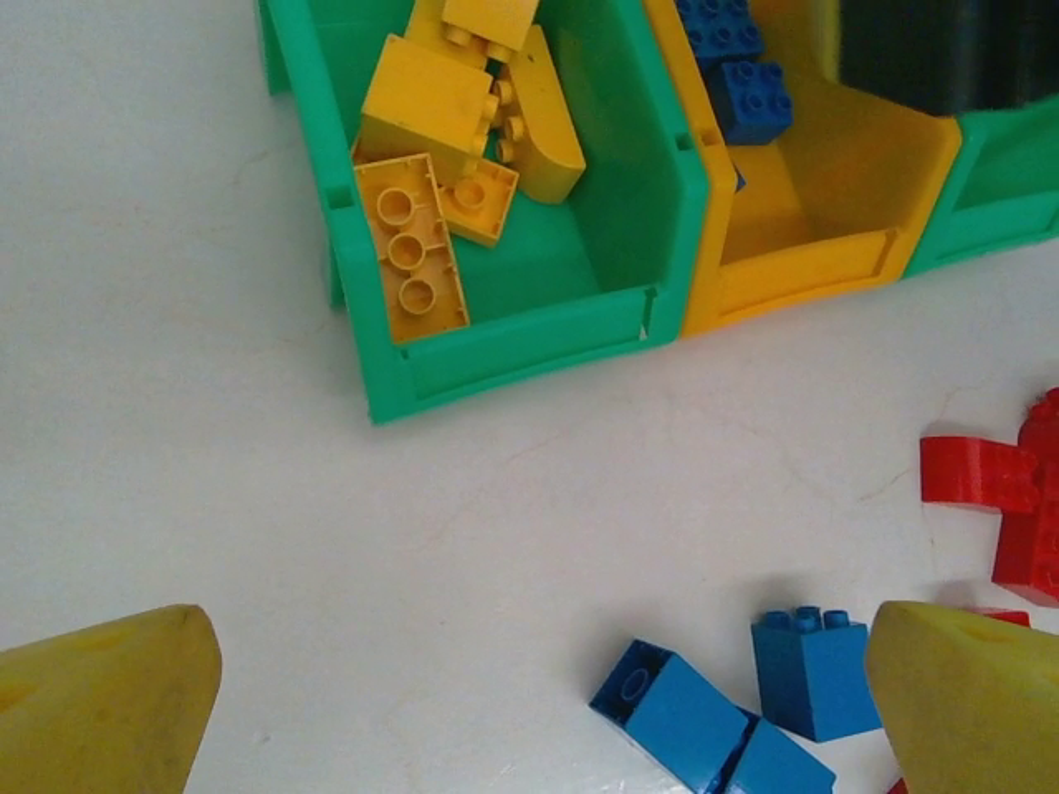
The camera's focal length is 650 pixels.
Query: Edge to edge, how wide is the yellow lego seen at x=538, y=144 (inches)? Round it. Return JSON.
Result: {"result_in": 1}
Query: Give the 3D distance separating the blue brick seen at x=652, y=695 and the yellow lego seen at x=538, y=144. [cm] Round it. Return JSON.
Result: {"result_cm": 20}
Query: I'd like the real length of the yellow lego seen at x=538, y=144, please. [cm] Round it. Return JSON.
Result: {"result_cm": 6}
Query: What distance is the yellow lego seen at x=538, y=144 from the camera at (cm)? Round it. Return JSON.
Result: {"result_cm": 25}
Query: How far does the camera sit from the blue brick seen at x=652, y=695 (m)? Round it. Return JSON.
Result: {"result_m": 0.22}
